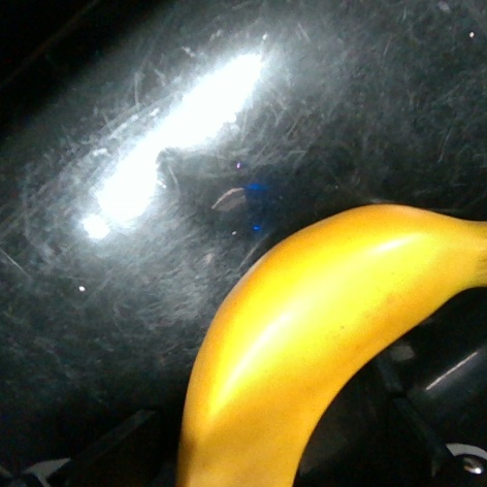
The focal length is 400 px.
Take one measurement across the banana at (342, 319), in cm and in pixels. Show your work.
True span: about 9.7 cm
Endpoints: (178, 455), (463, 220)
Apparent span = sqrt((463 - 178)^2 + (455 - 220)^2) = 369 px
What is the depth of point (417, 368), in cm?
13.8
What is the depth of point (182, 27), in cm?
11.0
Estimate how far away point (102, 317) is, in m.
0.126
